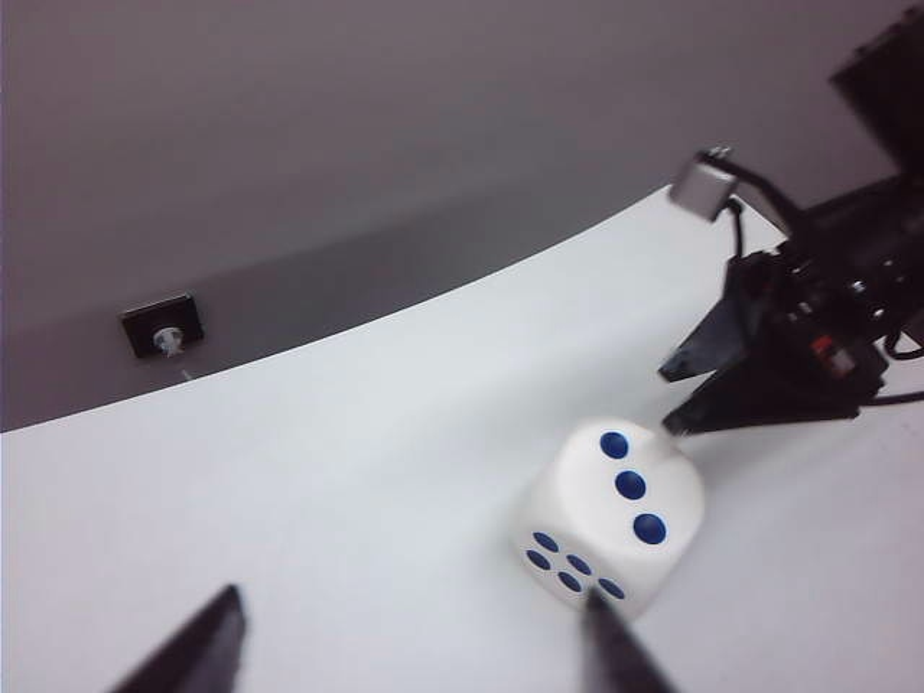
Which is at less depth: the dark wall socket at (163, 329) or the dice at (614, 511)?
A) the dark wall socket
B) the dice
B) the dice
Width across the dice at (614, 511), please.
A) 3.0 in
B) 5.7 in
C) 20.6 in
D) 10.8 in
A) 3.0 in
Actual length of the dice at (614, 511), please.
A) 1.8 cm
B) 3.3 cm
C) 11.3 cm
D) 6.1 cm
C) 11.3 cm
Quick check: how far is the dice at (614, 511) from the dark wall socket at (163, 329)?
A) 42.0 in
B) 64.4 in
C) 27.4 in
C) 27.4 in
